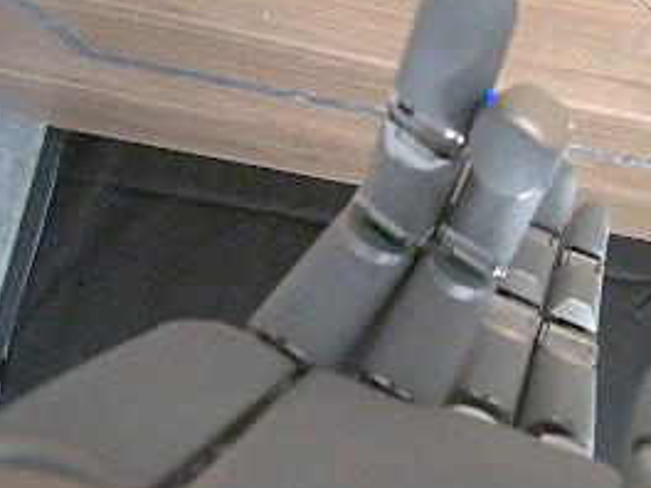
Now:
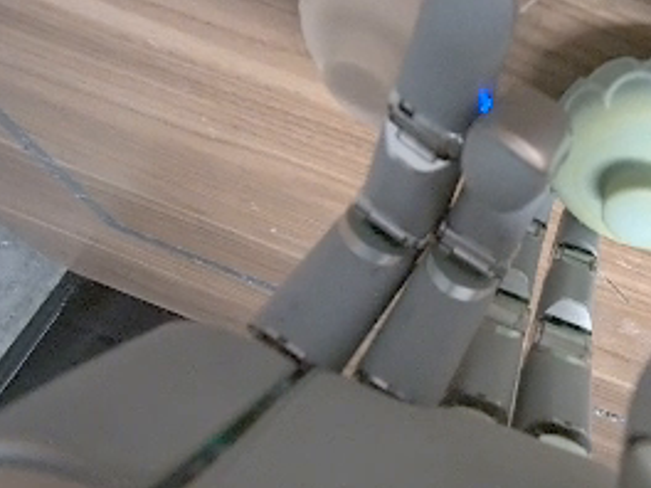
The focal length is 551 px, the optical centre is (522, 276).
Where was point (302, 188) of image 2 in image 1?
out of view
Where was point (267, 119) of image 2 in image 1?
out of view
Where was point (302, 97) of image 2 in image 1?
out of view
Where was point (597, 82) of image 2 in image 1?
out of view
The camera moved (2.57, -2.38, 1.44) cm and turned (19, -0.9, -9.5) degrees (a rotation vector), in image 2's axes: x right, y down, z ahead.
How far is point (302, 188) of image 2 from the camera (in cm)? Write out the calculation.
In image 1: out of view, so can't triangulate
Estimated depth ≈ 27.6 cm
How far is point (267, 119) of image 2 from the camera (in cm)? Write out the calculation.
In image 1: out of view, so can't triangulate
Estimated depth ≈ 23.4 cm
